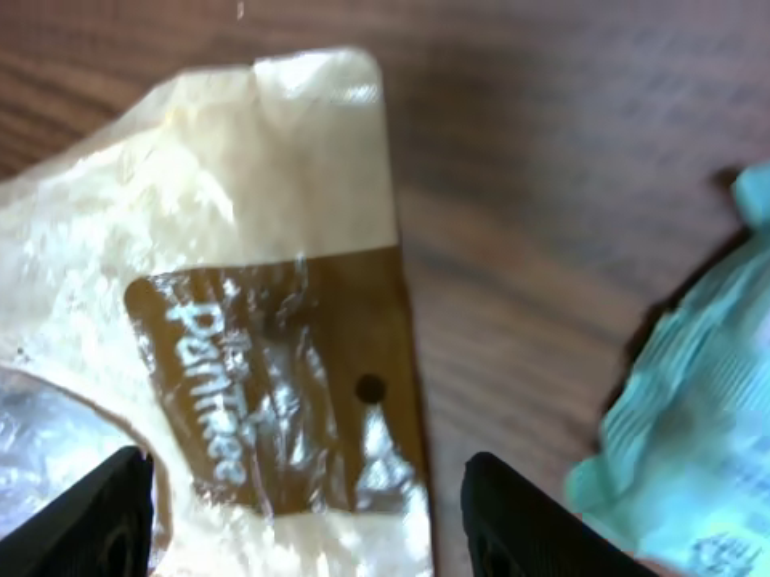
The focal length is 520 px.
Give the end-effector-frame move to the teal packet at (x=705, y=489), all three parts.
right: 7.1 cm / down: 0.2 cm / back: 0.1 cm
